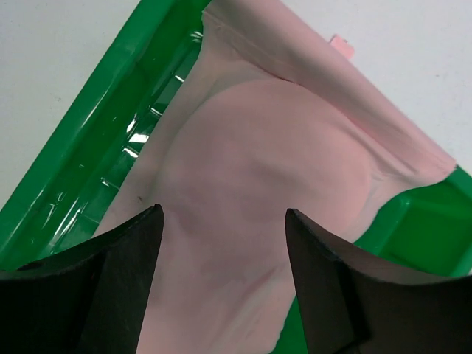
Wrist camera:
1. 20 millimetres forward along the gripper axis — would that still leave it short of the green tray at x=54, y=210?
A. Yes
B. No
B
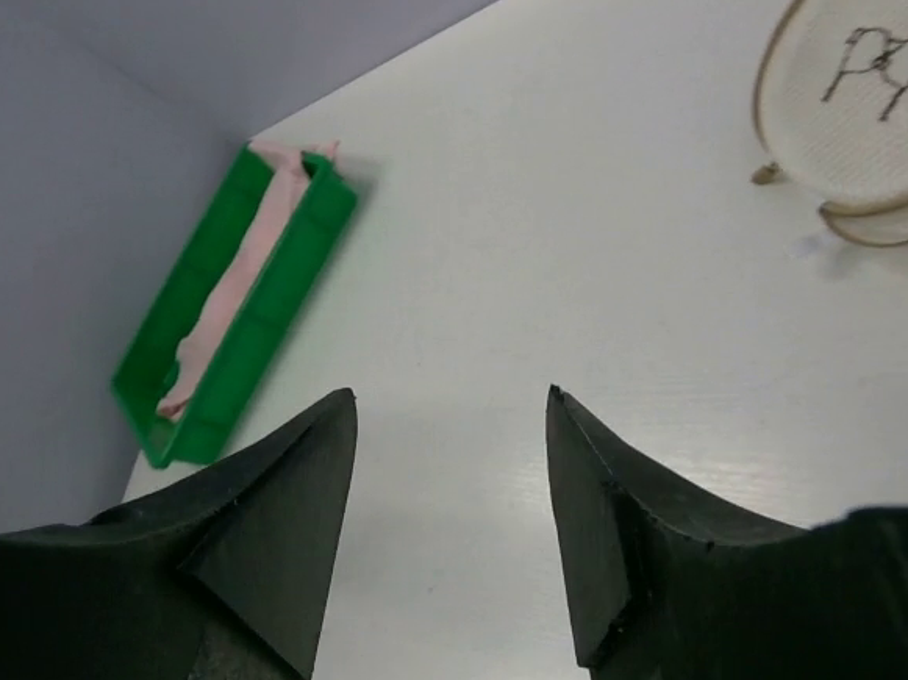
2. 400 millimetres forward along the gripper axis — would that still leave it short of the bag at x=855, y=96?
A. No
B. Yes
A
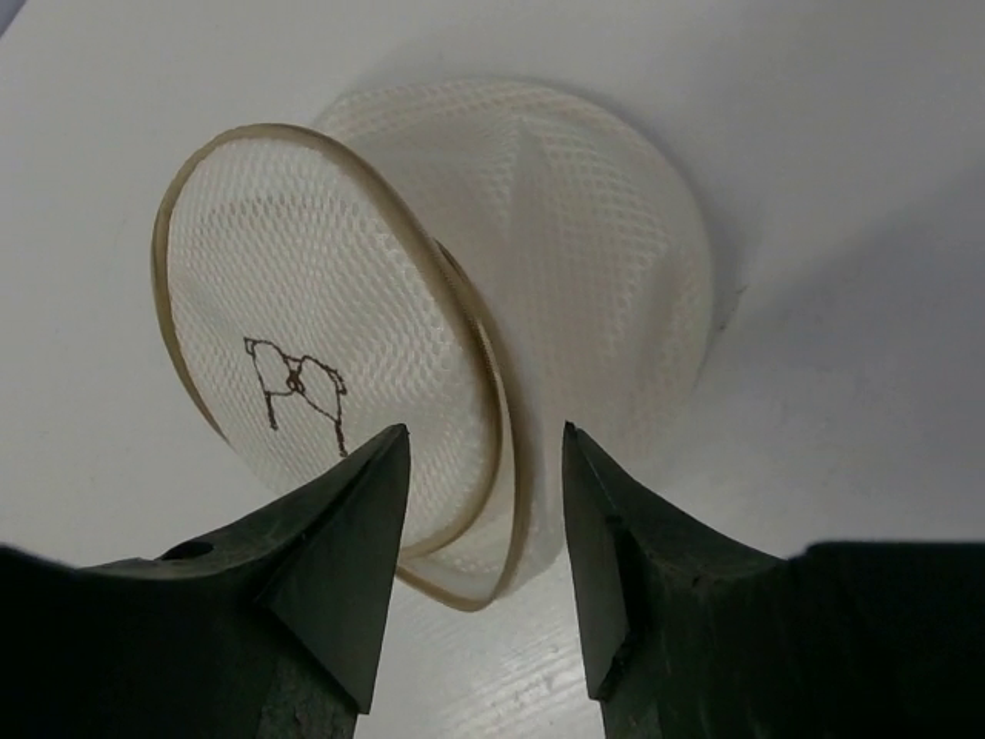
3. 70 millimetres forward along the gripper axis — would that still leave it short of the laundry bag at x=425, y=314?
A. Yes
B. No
B
